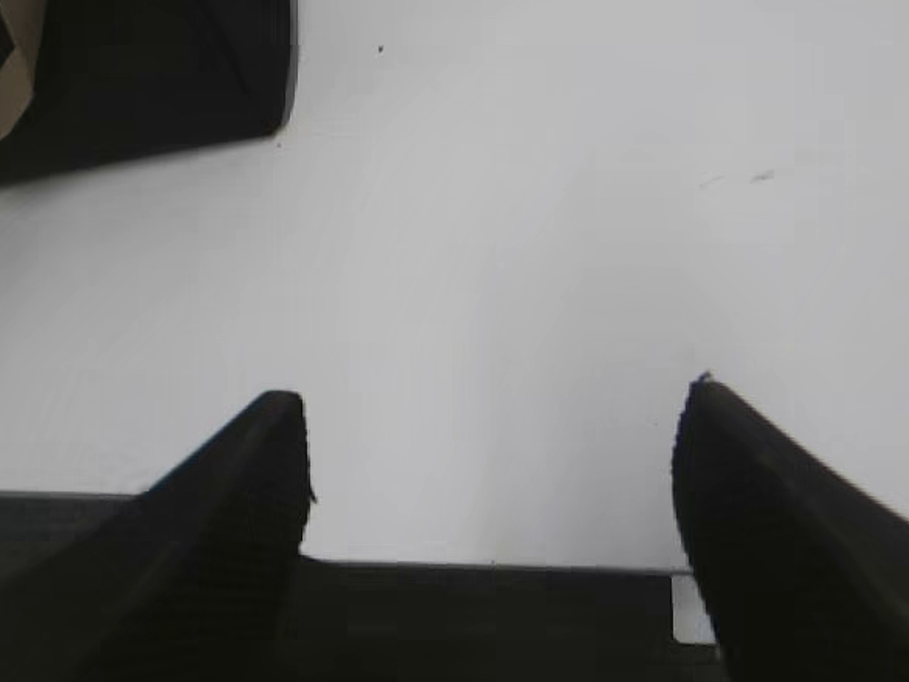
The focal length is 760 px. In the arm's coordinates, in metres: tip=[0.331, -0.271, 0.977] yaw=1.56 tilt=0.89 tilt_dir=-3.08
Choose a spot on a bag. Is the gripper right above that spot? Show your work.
Bag: at (148, 45)
Where the gripper would land: (532, 581)
Error right in the picture ≈ -0.159 m
Error up in the picture ≈ 0.218 m
Picture right, in the arm's axes = (cos(yaw), sin(yaw)) = (cos(1.56), sin(1.56)) = (0.011, 1.000)
Picture up, in the arm's axes = (-sin(yaw), cos(yaw)) = (-1.000, 0.011)
Move = error right * picture right + error up * picture up = -0.159 * (0.011, 1.000) + 0.218 * (-1.000, 0.011) = (-0.220, -0.157) m
Target = tip + move = (0.331, -0.271) + (-0.220, -0.157) = (0.111, -0.428) m
Distance to move = sqrt((-0.220)^2 + (-0.157)^2) = 0.270 m
Lined up (within 0.02 m)? 0.270 >= 0.02, so no
